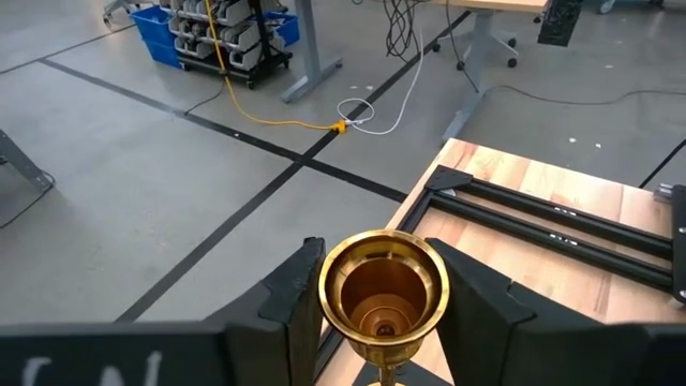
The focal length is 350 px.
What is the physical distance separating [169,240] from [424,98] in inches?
72.54

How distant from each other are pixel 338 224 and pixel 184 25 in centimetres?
219.4

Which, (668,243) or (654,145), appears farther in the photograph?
(654,145)

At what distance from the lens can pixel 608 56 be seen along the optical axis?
2694 millimetres

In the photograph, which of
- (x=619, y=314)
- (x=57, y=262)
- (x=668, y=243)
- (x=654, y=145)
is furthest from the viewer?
(x=654, y=145)

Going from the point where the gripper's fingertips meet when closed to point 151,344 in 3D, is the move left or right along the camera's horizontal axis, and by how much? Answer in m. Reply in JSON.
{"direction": "left", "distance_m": 0.029}

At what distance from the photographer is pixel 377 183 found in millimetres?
1840

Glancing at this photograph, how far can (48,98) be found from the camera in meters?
2.856

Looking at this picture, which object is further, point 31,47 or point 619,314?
point 31,47

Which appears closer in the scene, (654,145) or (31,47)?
(654,145)

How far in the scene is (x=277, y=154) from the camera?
209.3 centimetres

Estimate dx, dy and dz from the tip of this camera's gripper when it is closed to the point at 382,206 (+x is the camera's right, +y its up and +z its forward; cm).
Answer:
(16.9, -3.1, 160.9)

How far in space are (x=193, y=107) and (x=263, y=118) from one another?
0.605m

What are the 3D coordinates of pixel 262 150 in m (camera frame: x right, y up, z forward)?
(-0.514, 0.279, 2.130)

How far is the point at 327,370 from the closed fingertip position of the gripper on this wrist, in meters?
0.320

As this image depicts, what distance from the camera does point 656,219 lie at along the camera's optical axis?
1.608 feet

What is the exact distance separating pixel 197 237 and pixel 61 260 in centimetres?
64.8

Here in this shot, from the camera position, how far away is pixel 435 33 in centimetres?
319.7

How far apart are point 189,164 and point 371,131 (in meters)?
1.132

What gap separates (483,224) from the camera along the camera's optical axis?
1.662ft

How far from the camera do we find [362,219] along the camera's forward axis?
166.6cm

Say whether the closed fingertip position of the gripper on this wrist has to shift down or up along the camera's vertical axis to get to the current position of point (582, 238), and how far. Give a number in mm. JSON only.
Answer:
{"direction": "down", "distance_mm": 39}

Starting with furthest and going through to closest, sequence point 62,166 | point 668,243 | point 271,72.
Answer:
point 271,72
point 62,166
point 668,243

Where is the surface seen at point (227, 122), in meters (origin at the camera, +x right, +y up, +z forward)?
(-0.818, 0.508, 2.398)

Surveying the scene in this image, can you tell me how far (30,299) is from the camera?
58.45 inches

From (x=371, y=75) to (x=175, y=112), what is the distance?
1.510 meters

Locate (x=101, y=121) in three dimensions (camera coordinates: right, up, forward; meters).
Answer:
(-1.802, 0.549, 2.531)
